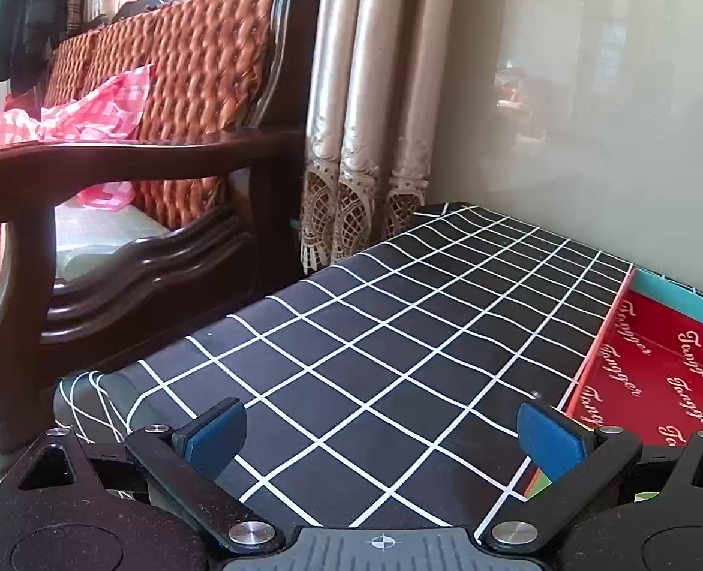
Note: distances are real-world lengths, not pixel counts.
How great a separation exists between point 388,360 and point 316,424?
0.245ft

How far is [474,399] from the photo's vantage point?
25.6cm

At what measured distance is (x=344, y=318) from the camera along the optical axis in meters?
0.325

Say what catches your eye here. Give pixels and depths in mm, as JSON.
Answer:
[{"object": "red-lined cardboard box", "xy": [684, 379], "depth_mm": 278}, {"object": "table", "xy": [384, 336], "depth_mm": 308}]

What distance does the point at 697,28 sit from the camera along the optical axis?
0.365m

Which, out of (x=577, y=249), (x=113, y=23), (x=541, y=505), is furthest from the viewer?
(x=113, y=23)

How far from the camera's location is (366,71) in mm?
529

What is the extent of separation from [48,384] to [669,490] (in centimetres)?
61.6

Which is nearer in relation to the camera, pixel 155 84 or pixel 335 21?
pixel 335 21

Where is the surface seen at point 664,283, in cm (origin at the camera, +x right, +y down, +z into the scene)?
(26.2, -0.3, 31.0)

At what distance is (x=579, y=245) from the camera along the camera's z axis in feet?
1.737

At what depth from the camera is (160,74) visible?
32.45 inches

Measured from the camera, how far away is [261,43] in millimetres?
641

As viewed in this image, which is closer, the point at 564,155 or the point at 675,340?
the point at 675,340

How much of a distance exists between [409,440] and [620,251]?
469 millimetres

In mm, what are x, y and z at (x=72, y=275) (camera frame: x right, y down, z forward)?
(-385, -15, 531)

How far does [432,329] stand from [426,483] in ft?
0.459

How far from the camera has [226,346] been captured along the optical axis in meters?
0.282
